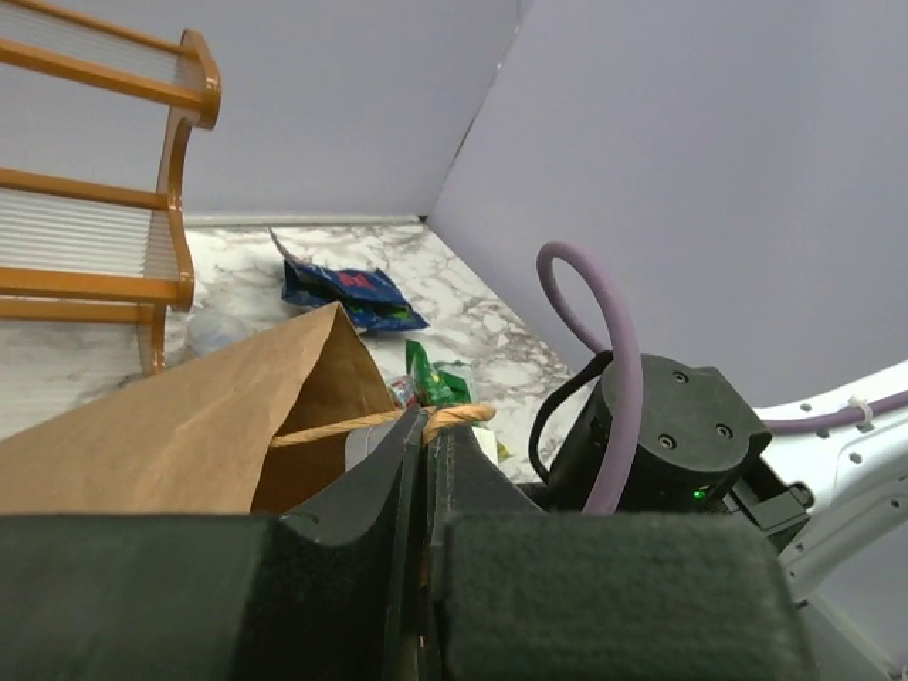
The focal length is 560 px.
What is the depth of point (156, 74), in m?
0.386
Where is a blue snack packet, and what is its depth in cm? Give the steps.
Pixel: (376, 305)
Opposite edges: (284, 270), (423, 318)
Apparent size = √((423 - 284)² + (318 - 270)²) = 147 px
Physical size ≈ 19.0 cm
Depth = focal length · physical size / apparent size = 560 · 19.0 / 147 = 72.4 cm
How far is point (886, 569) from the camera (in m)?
0.717
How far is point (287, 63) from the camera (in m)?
0.708
